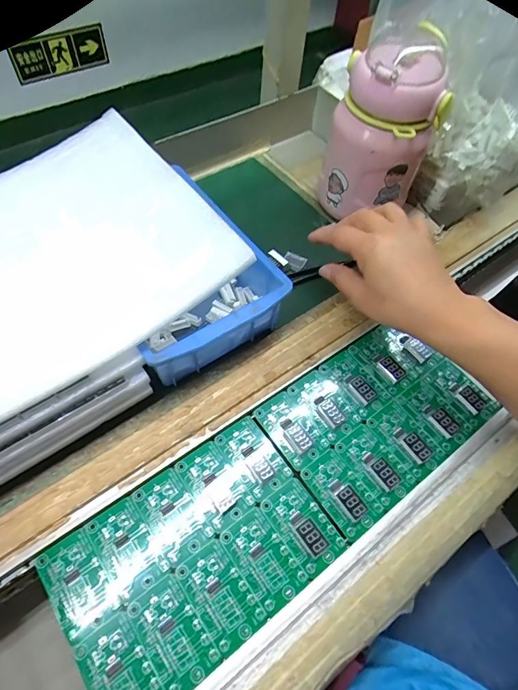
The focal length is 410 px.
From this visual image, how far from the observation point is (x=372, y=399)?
1.174 ft

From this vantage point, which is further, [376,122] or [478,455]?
[376,122]

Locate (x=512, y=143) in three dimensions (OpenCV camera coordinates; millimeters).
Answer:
(271, -215, 434)

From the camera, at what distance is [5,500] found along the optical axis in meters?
0.288

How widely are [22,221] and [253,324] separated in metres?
0.212

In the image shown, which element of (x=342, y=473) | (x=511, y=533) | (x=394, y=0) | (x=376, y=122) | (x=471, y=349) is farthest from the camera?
(x=511, y=533)

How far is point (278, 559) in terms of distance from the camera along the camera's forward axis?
292mm

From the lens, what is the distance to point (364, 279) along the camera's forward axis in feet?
1.106

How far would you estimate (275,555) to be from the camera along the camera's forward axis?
11.55 inches

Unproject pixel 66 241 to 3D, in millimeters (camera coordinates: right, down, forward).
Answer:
(-158, -85, 335)

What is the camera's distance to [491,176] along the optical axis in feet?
1.503

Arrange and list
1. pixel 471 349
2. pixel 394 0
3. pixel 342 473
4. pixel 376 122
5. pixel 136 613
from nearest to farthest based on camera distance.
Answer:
pixel 136 613 < pixel 471 349 < pixel 342 473 < pixel 376 122 < pixel 394 0

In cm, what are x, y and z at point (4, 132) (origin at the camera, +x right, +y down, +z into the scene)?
(-107.3, -89.4, 171.6)

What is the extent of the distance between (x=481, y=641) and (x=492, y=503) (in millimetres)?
205

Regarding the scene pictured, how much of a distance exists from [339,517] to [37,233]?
13.15 inches

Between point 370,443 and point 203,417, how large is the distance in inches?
5.55

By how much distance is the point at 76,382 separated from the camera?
0.894 ft

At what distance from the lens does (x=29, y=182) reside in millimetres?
352

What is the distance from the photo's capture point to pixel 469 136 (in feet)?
1.554

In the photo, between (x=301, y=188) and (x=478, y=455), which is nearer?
(x=478, y=455)

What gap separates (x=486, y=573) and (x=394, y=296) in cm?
35.2

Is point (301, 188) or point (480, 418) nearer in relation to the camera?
point (480, 418)

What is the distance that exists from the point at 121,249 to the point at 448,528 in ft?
1.075
